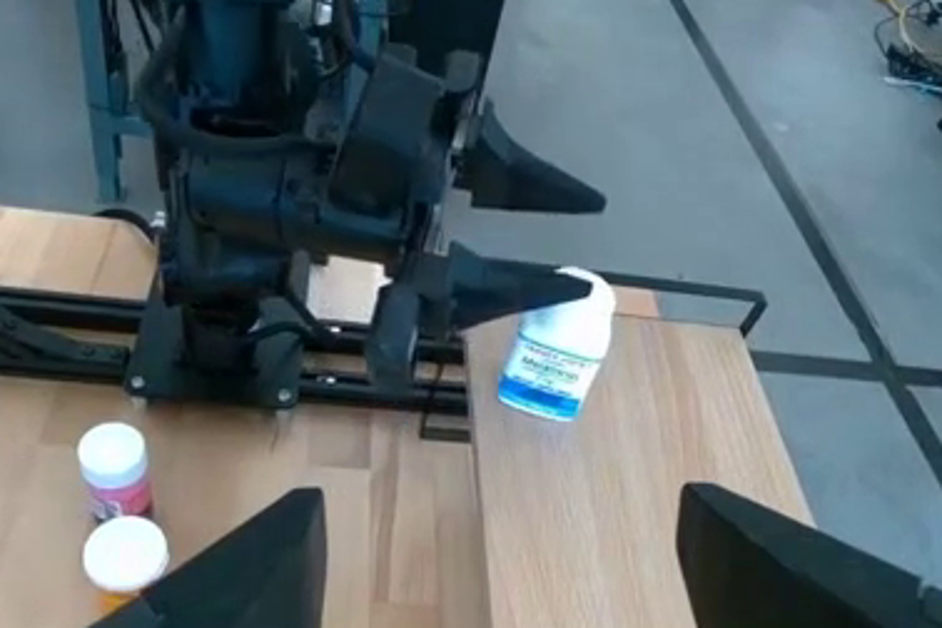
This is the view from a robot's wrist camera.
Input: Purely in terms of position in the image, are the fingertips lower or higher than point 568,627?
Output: higher
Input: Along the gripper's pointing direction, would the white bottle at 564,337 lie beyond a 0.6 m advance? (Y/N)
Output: N
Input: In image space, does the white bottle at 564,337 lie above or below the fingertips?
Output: above
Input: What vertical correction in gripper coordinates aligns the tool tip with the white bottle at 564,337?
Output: down: 2.8 in
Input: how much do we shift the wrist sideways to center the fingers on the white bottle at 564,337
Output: right: 2.3 in
